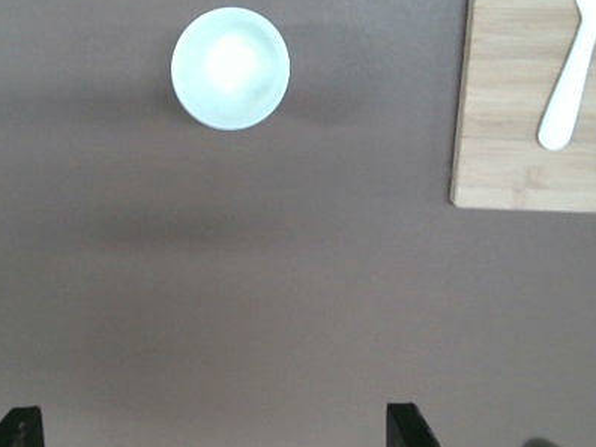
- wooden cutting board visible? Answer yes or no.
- yes
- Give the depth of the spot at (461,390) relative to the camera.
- 52 cm
